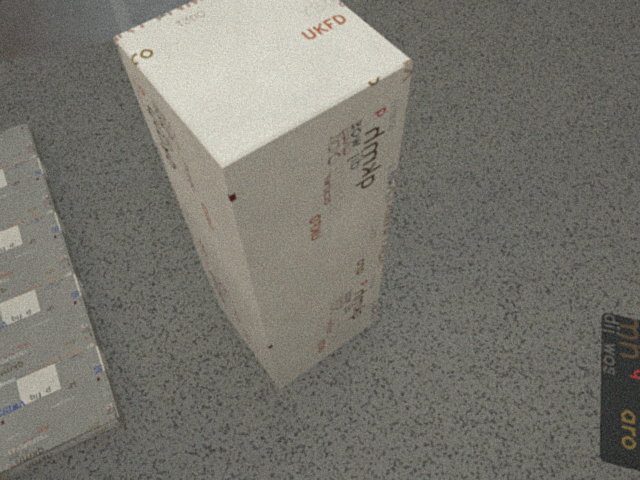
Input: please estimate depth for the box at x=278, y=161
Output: Roughly 17 cm
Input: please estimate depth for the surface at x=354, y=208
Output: Roughly 22 cm
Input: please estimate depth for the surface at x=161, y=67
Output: Roughly 17 cm
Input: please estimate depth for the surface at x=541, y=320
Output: Roughly 34 cm
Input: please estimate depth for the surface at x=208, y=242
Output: Roughly 25 cm
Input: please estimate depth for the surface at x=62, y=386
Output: Roughly 31 cm
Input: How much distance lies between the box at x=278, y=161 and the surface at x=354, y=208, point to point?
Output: Roughly 6 cm
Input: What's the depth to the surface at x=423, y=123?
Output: Roughly 42 cm
